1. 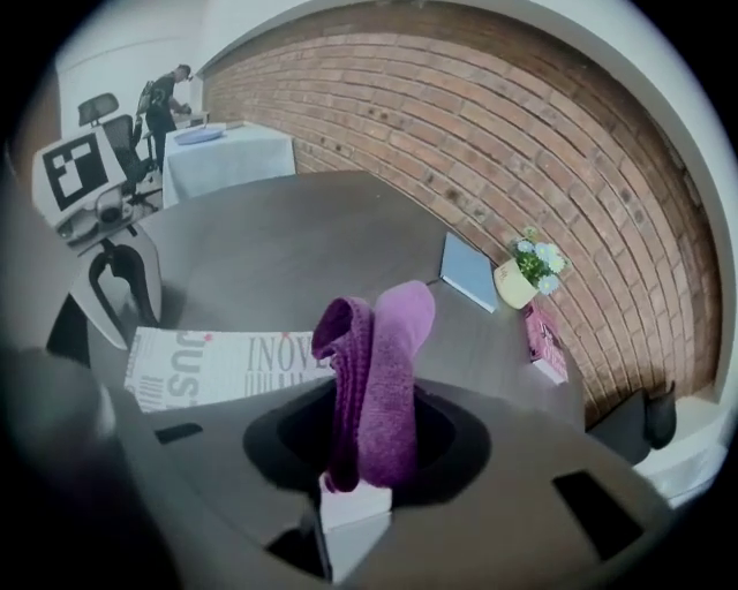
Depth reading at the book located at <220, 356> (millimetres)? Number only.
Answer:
113
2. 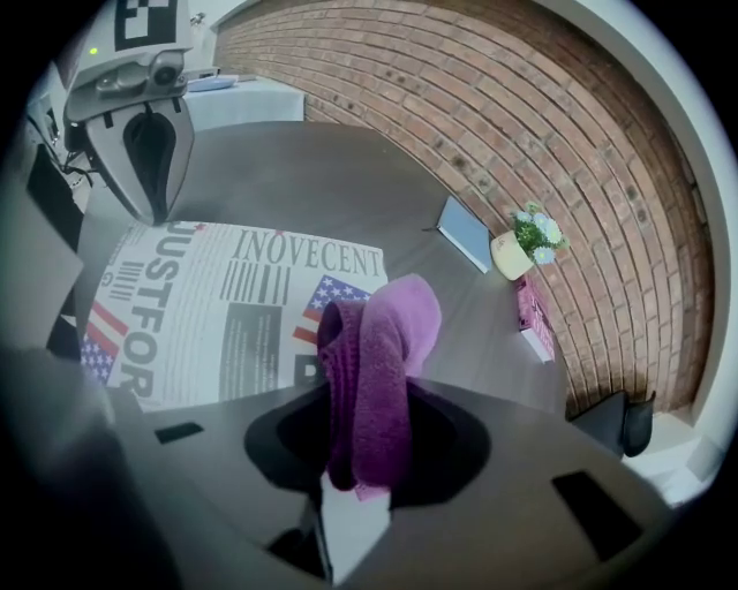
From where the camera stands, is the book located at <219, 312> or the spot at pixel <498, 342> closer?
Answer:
book located at <219, 312>
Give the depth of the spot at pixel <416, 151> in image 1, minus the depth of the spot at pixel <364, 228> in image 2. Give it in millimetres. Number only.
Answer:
222
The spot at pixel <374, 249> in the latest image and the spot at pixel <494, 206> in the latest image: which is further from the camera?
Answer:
spot at pixel <494, 206> in the latest image
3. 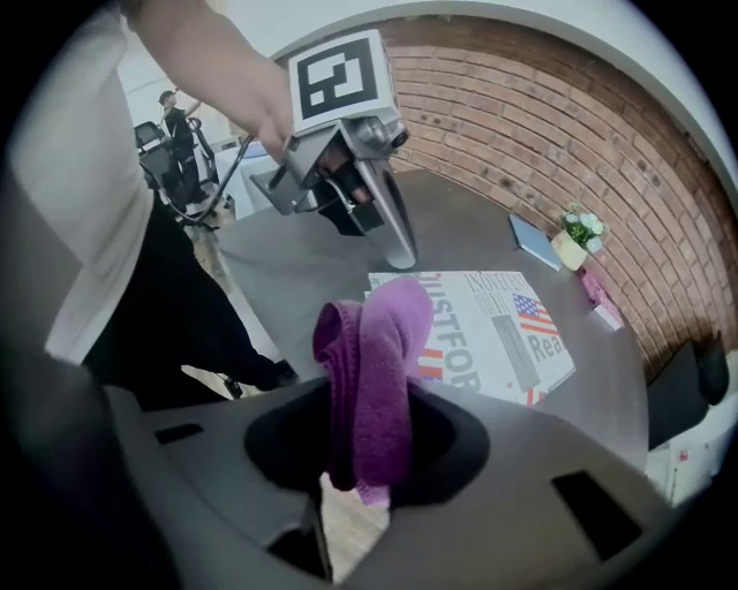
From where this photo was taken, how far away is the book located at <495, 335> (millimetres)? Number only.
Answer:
157
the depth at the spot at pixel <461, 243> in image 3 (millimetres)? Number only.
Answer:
312
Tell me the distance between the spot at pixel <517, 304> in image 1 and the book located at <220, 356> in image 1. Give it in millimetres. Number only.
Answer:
561
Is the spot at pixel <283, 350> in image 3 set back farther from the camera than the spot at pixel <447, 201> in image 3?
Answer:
no
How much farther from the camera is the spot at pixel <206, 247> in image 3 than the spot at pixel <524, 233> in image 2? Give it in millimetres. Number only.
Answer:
926
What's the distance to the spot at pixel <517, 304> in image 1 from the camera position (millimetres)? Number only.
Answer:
364
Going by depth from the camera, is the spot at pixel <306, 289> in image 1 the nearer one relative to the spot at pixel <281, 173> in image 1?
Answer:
yes
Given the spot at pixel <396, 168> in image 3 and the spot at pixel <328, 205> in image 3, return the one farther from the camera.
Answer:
spot at pixel <396, 168> in image 3
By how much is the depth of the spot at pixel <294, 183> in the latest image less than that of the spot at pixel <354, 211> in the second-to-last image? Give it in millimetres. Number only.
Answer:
107
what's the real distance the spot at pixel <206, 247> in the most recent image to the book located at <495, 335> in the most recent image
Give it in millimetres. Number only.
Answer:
1980
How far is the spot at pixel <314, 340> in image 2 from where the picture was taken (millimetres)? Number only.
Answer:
113
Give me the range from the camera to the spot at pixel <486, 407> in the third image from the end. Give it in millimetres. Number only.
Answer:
194
